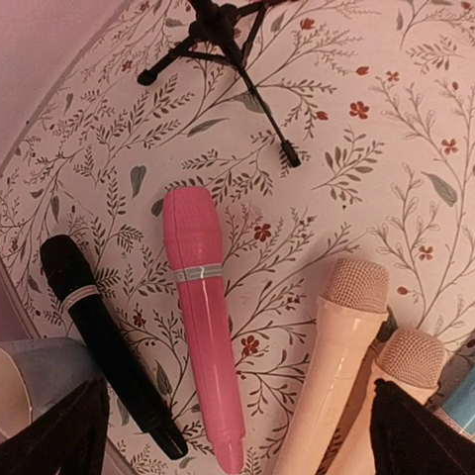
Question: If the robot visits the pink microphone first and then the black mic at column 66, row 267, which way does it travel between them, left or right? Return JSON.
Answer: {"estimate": "left"}

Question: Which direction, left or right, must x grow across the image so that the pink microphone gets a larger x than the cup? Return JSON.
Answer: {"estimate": "right"}

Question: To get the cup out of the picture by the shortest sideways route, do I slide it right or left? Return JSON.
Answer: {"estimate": "left"}

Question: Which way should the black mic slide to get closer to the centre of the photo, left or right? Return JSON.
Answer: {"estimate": "right"}

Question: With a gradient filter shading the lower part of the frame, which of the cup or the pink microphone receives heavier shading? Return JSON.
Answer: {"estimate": "the cup"}

